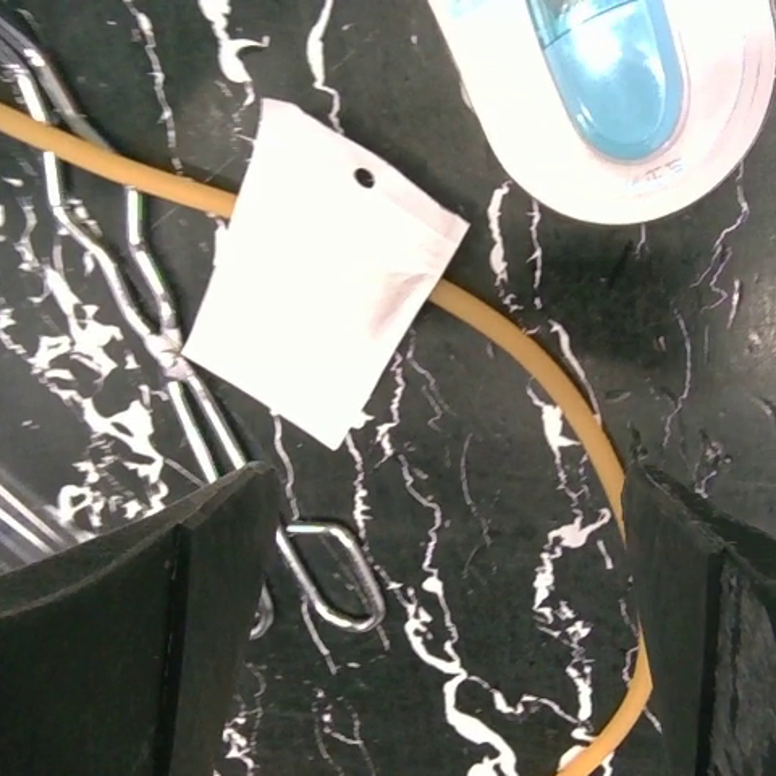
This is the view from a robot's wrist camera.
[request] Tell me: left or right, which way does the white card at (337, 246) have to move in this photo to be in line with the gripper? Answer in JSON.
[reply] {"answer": "right"}
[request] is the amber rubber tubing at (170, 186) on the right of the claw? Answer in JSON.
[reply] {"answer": false}
